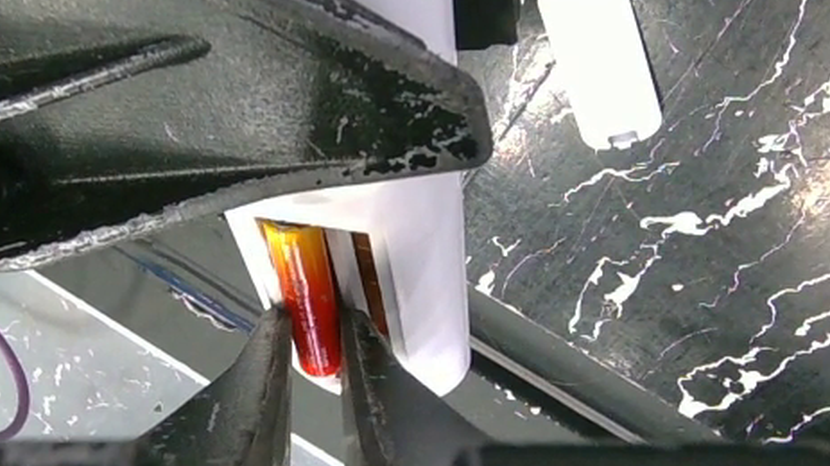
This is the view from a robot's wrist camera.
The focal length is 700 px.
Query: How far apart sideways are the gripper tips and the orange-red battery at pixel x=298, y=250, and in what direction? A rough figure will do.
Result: left: 3mm
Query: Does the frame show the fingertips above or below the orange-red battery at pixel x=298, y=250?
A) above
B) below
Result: B) below
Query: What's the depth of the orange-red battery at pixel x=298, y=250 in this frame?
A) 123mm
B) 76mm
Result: A) 123mm
